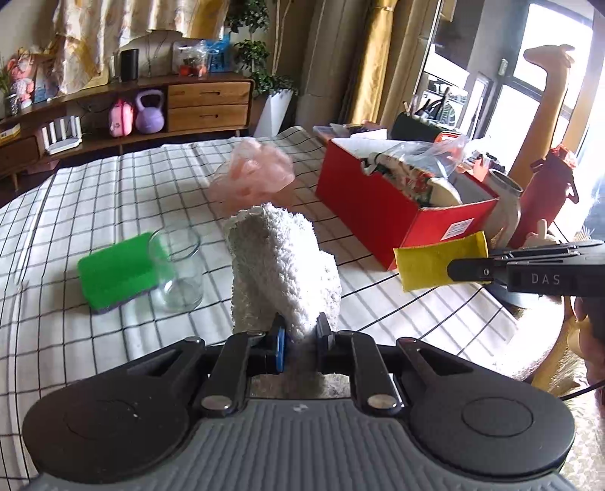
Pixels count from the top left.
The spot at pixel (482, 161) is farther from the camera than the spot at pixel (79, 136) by 37.6 inches.
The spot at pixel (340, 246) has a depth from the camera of 15.5 inches.
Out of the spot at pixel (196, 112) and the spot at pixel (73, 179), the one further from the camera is the spot at pixel (196, 112).
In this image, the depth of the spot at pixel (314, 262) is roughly 5.6 inches.
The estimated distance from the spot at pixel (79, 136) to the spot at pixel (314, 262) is 71.0 inches.
